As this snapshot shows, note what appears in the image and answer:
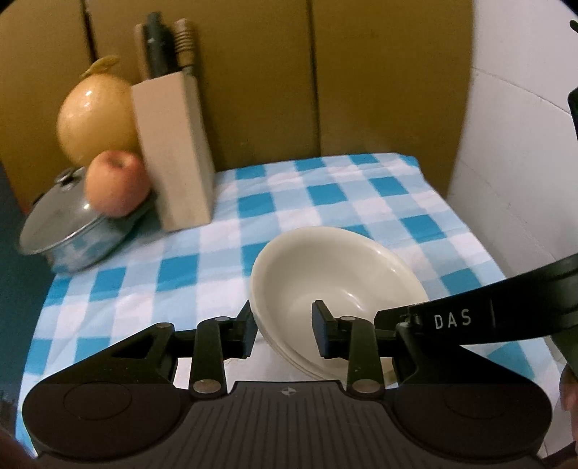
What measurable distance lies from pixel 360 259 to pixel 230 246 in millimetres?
203

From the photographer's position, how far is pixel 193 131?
317mm

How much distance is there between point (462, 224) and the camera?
0.342 m

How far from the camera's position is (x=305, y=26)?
0.336 meters

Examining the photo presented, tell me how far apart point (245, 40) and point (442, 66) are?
387 millimetres

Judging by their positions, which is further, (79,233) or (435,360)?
(79,233)

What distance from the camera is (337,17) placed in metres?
0.323

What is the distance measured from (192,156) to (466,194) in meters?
0.614

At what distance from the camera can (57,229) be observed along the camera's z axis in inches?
11.01

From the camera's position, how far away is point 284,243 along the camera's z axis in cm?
16.0

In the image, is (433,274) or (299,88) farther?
(299,88)

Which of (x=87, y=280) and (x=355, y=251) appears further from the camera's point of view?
(x=87, y=280)

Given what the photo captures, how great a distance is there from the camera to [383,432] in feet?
0.142

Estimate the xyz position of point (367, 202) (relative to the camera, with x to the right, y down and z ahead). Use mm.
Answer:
(118, -63, 390)

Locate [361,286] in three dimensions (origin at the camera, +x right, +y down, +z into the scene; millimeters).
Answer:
(48, 28, 173)

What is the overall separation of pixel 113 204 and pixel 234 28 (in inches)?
12.79

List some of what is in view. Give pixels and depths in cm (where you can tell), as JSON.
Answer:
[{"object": "wooden knife block", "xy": [173, 152], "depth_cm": 31.0}, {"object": "blue-and-white checked cloth", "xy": [325, 195], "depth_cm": 40.8}, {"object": "large yellow onion", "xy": [96, 119], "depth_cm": 25.2}, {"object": "apple", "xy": [116, 182], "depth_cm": 23.9}, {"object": "white tiled wall", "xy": [517, 162]}, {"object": "lidded steel pot", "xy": [69, 227]}]

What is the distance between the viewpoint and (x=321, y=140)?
1.593ft
